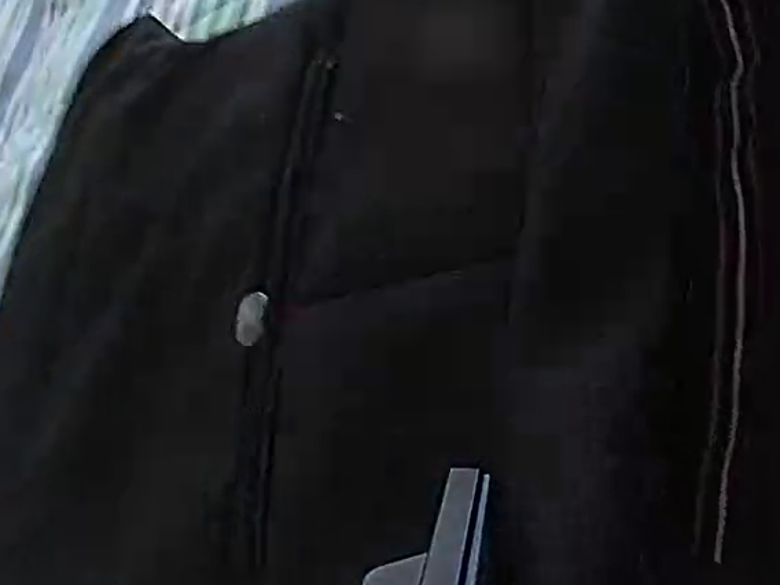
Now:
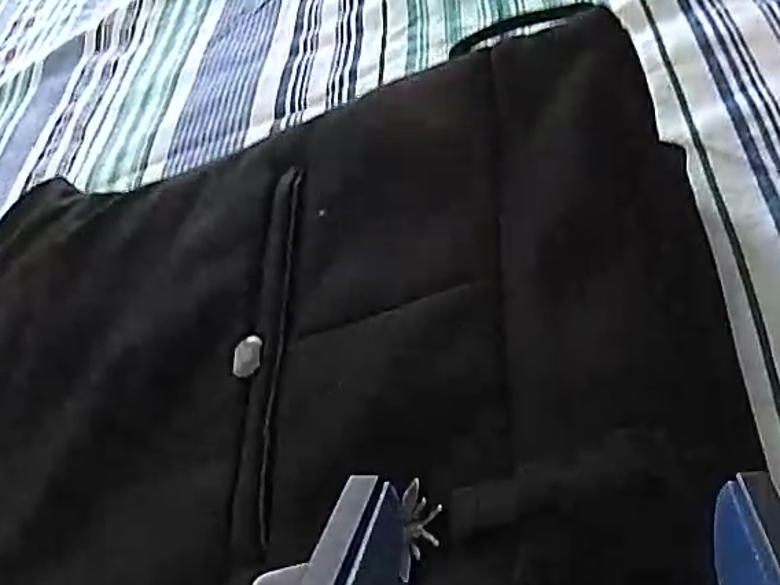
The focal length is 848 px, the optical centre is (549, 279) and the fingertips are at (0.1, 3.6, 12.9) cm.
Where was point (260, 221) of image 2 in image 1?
[286, 120]
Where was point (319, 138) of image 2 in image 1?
[357, 8]
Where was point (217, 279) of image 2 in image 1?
[242, 192]
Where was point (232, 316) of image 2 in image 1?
[248, 247]
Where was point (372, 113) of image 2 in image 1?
out of view
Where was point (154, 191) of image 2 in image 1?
[226, 45]
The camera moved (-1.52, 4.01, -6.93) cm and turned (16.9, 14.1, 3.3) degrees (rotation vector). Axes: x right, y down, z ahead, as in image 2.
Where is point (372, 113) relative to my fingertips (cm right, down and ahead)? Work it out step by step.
Same point in image 1: out of view, so can't triangulate
Depth ≈ 23.6 cm
Right of the camera ≈ -5.1 cm
Down from the camera ≈ -4.8 cm
From the fingertips = (right, down, depth) − fingertips = (-5.1, -4.8, 23.6) − (0.1, 3.6, 12.9) = (-5.2, -8.4, 10.7) cm
Between the fingers? no
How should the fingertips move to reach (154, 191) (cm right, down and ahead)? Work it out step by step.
Same point in image 1: (226, 45)
Lens distortion: large, but it has little effect on this depth
Without the rotation = (226, 45) rotated by (-16.9, -14.1, -3.3) degrees = (-34, 315)
Parallax in x = -34 − 154 = -188 px
Pixels from centre = -34 − 549 = -583 px
Depth = (focal length × move right − pixels from centre × move ahead) ÷ parallax = (848 × (-1.52) − (-583) × (-6.93)) ÷ (-188) = (-1288.96 − 4040.19) ÷ (-188) = -5329.15 ÷ (-188) = 28.3 cm
Right of the camera ≈ -14.3 cm
Down from the camera ≈ -3.2 cm
From the fingertips = (right, down, depth) − fingertips = (-14.3, -3.2, 28.3) − (0.1, 3.6, 12.9) = (-14.4, -6.8, 15.4) cm
Between the fingers? no
